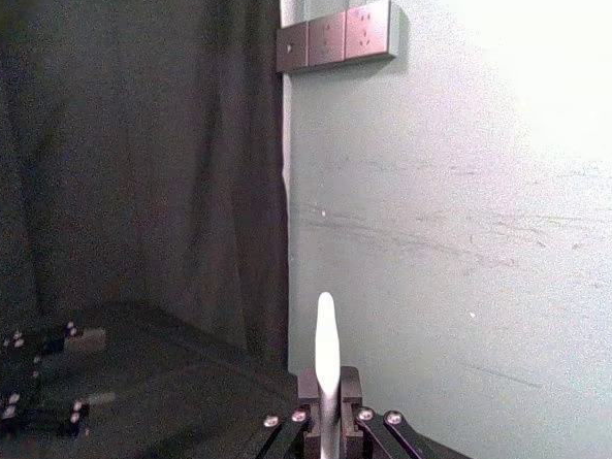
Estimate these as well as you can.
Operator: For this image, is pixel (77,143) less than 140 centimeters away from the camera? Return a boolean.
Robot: true
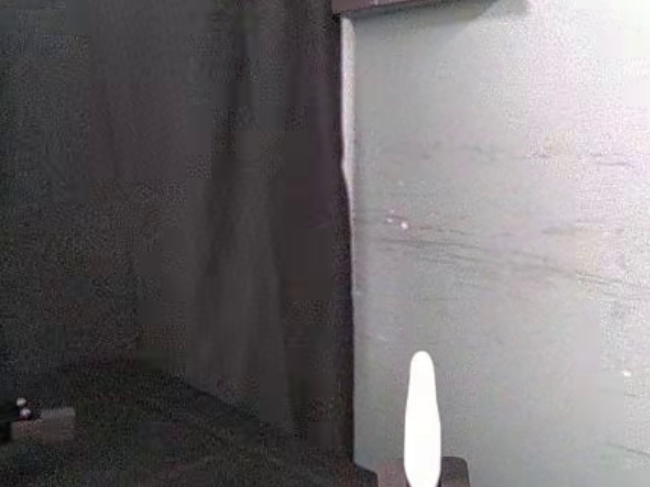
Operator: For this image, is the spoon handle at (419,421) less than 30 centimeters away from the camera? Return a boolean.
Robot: true
